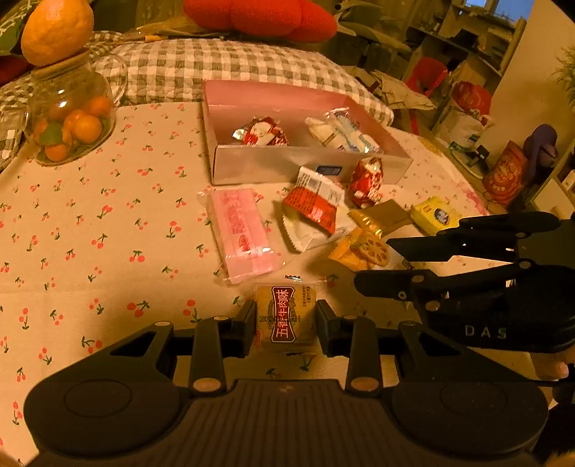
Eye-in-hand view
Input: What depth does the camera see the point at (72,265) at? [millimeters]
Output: 172 millimeters
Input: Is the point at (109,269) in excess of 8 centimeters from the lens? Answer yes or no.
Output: yes
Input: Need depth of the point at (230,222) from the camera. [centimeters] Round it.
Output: 21 centimeters
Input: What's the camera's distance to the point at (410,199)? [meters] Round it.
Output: 0.33 meters
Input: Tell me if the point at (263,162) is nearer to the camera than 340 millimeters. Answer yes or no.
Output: yes
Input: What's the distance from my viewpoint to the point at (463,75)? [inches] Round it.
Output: 49 inches
